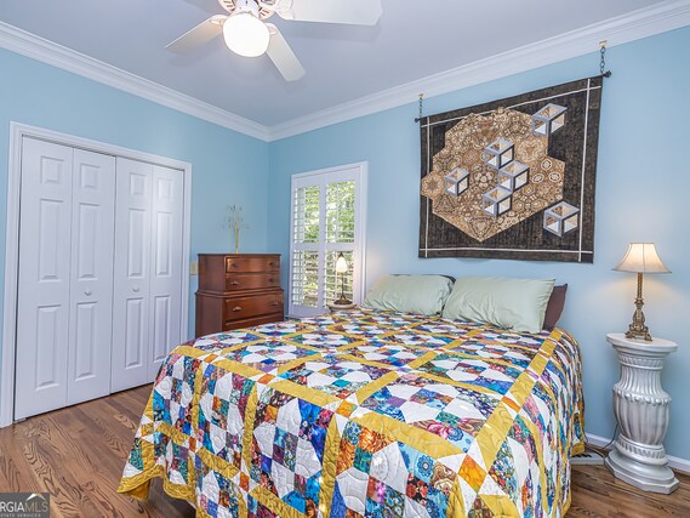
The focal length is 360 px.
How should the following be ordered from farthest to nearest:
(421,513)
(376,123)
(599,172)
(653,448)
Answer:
(376,123) > (599,172) > (653,448) > (421,513)

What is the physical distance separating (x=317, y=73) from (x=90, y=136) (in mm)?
1840

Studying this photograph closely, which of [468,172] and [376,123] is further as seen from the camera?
[376,123]

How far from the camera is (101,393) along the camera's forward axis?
2996mm

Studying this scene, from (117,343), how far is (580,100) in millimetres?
3947

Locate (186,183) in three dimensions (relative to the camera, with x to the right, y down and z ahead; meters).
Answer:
(-1.52, -0.73, 3.52)

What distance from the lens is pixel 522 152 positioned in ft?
8.07

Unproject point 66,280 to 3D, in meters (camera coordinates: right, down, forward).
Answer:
(-2.09, 0.16, 2.79)

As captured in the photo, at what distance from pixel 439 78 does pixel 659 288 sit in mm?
2146

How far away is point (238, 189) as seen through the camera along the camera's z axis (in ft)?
13.1

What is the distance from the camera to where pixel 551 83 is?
2.40 metres

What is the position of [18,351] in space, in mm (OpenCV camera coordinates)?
(-2252, 639, 2583)

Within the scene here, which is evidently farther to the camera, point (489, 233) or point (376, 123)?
point (376, 123)

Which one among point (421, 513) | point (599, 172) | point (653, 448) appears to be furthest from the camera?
point (599, 172)

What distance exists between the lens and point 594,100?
219 centimetres

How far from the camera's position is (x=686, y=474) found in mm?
1908

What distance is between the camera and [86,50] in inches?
106

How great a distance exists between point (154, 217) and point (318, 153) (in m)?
1.69

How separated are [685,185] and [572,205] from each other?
0.56m

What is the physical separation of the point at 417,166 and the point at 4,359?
3.31 meters

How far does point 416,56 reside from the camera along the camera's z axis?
2612mm

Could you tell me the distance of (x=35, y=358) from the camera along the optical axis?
266 cm

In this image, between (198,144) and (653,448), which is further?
(198,144)
